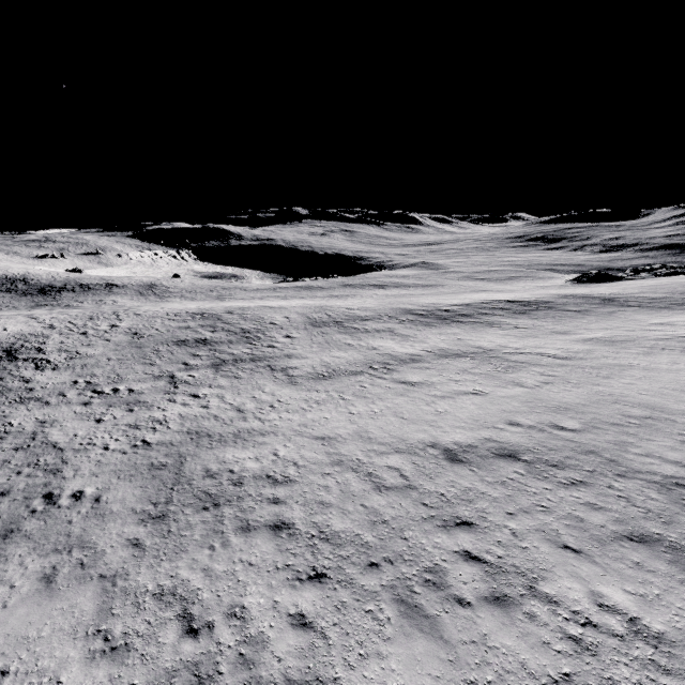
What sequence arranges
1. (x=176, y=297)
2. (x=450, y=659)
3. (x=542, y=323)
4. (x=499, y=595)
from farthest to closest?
(x=176, y=297) > (x=542, y=323) > (x=499, y=595) > (x=450, y=659)

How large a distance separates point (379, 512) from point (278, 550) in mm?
2994

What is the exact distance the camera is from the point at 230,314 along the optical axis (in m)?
42.5

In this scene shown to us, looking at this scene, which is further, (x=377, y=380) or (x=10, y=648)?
(x=377, y=380)

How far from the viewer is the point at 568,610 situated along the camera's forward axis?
22.4 ft

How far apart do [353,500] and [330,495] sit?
0.83m

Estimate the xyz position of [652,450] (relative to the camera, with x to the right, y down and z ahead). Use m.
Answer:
(10.56, 3.67, 11.67)

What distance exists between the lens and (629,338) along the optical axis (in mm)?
26594

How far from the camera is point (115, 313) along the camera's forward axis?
43406 mm

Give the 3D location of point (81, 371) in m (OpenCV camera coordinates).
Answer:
(-19.39, 2.19, 25.48)

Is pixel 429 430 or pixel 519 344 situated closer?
pixel 429 430

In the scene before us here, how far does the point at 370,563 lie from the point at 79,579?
24.7 ft

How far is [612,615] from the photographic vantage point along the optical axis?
21.8ft

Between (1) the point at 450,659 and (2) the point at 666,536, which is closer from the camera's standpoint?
(1) the point at 450,659

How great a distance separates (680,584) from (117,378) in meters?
28.7

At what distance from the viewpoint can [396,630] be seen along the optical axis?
676 centimetres

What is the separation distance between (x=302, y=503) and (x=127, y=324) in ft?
115

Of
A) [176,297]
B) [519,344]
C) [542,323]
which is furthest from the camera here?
[176,297]

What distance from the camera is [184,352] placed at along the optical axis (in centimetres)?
2936

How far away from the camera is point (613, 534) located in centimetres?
848

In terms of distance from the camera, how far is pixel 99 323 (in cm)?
3744

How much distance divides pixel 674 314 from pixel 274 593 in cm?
4374

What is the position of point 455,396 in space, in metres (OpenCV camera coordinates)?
(5.92, 2.83, 17.95)
